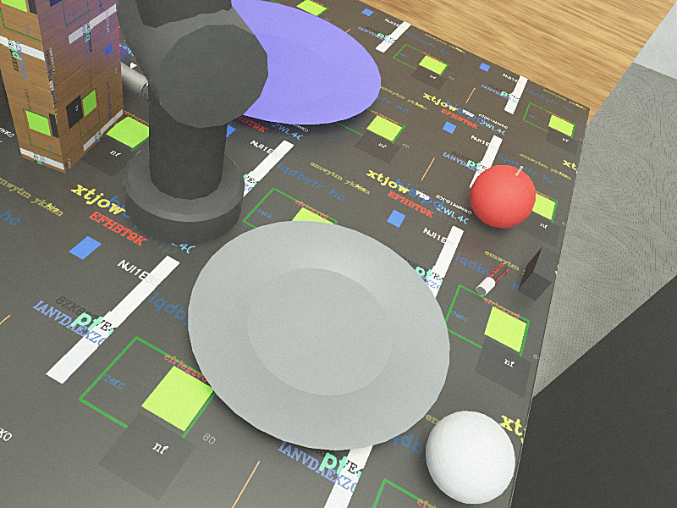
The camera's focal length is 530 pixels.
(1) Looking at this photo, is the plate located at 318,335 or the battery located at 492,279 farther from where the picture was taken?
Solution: battery
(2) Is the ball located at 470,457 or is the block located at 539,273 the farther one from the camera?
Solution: block
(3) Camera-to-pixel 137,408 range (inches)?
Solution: 13.5
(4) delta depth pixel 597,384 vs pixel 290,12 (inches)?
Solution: 11.2
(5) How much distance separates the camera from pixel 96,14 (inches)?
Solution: 16.3
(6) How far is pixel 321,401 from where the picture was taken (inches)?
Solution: 14.6
